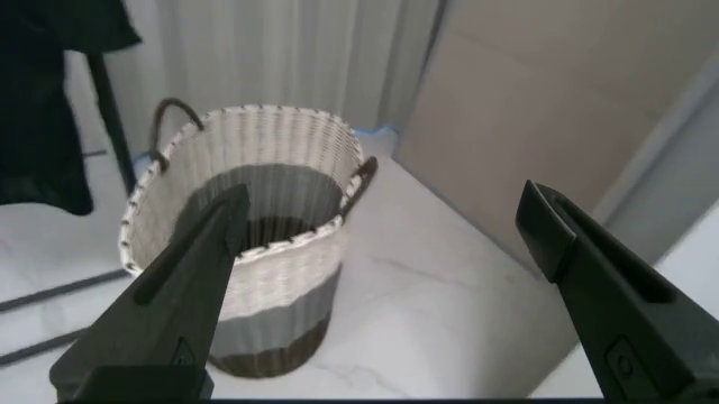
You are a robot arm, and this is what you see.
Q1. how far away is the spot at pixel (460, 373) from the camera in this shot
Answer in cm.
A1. 85.0 centimeters

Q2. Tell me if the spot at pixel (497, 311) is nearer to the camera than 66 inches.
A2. Yes

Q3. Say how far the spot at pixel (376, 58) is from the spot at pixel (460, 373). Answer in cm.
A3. 119.5 centimeters

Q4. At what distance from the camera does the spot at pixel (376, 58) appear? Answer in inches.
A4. 58.8 inches

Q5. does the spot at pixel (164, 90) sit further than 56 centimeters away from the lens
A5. Yes

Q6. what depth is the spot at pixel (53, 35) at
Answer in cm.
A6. 42.7 centimeters

